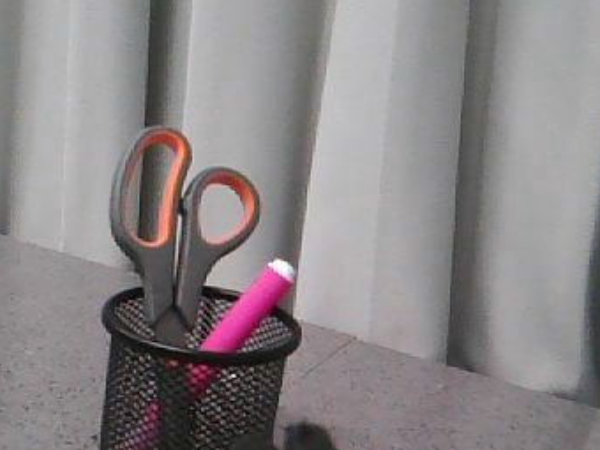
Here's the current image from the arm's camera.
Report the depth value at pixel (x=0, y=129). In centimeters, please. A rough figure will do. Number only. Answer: 82
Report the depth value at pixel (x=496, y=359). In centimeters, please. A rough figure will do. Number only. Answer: 68
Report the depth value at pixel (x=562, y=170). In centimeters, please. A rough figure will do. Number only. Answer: 63
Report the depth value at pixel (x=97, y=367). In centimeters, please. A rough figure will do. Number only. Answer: 54
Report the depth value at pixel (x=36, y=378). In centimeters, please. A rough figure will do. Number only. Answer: 51
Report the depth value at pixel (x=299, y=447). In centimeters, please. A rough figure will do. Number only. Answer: 10
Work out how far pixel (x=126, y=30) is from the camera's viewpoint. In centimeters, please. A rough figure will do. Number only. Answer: 72
